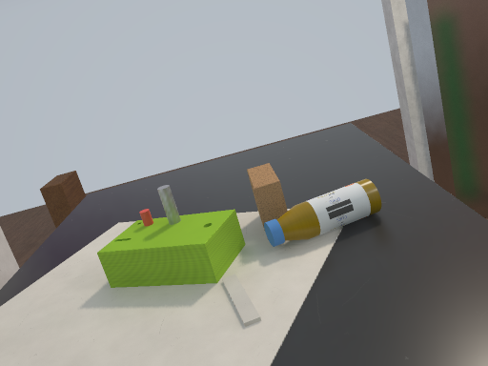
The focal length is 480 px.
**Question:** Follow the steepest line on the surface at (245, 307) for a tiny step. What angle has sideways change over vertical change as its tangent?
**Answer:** 90°

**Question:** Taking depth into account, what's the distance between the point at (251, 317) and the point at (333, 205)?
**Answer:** 18.1 cm

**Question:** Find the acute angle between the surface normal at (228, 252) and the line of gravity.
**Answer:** 90°

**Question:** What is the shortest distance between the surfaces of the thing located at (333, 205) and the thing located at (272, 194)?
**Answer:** 0.5 cm

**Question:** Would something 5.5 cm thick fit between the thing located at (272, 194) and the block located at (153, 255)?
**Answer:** no

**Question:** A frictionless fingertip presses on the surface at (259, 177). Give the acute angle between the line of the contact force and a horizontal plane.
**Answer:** 90°

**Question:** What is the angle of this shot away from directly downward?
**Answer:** 73°

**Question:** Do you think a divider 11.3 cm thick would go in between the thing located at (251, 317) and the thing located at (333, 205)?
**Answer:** no

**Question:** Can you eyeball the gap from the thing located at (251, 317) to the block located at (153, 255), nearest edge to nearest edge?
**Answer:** 0.6 cm

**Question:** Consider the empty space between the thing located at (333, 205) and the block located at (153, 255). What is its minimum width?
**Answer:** 3.7 cm

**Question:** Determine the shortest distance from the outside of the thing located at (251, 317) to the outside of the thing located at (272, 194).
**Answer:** 8.3 cm

